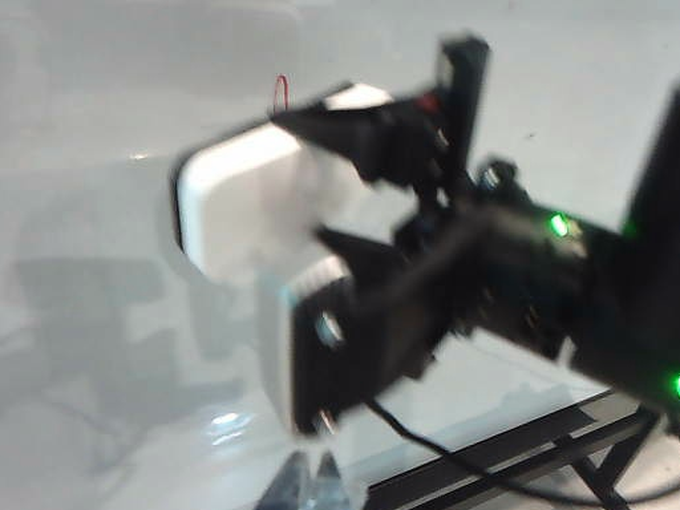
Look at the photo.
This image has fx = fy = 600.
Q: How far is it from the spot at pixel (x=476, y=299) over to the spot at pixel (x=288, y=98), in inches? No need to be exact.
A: The straight-line distance between the spot at pixel (x=476, y=299) and the spot at pixel (x=288, y=98) is 8 inches.
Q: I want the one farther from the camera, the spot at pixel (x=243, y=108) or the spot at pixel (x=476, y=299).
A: Out of the spot at pixel (x=243, y=108) and the spot at pixel (x=476, y=299), the one further from the camera is the spot at pixel (x=243, y=108).
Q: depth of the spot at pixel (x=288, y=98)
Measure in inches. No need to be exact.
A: In this image, the depth of the spot at pixel (x=288, y=98) is roughly 15 inches.
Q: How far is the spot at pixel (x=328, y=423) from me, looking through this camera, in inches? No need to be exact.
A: The range from the camera to the spot at pixel (x=328, y=423) is 8 inches.
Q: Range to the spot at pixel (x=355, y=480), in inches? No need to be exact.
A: The scene depth at the spot at pixel (x=355, y=480) is 28 inches.
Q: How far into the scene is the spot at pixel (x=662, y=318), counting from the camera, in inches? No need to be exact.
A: Relative to the camera, the spot at pixel (x=662, y=318) sits at a depth of 8 inches.
